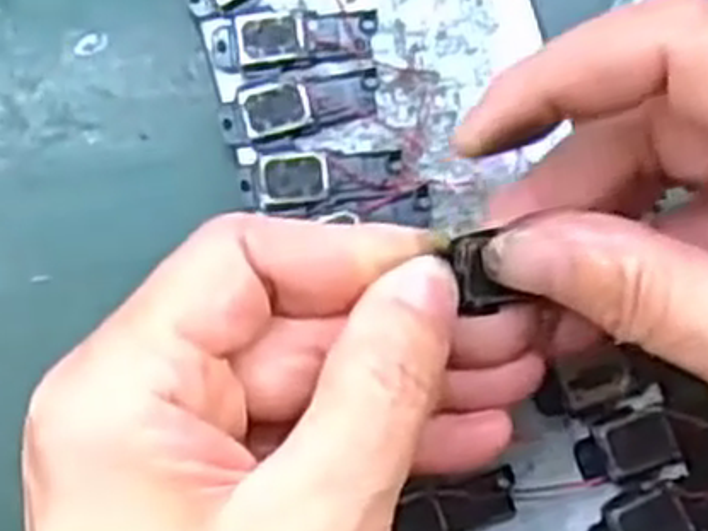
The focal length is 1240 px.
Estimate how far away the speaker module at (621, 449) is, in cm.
28.7
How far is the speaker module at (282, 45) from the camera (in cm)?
30.7
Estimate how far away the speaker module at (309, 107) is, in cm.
30.4
